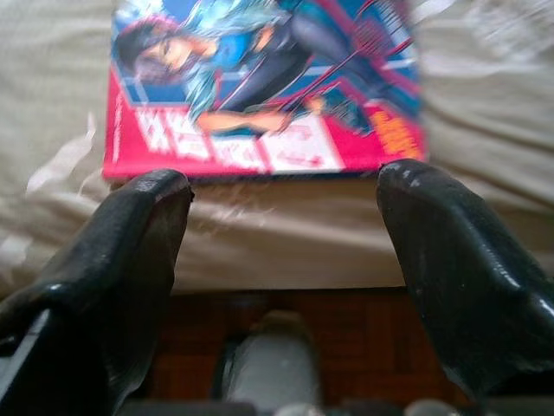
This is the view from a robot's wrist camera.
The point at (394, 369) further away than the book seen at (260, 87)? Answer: Yes.
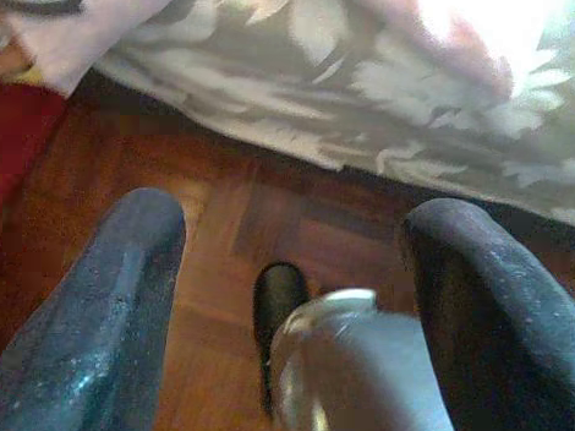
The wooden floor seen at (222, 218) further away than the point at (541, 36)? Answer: Yes.
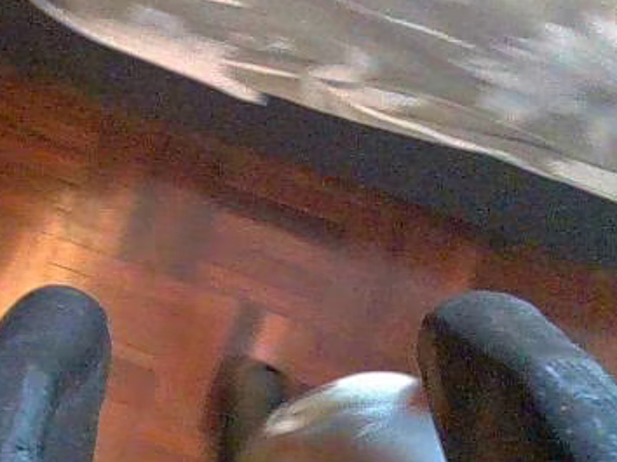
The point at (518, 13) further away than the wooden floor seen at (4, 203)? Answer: No.
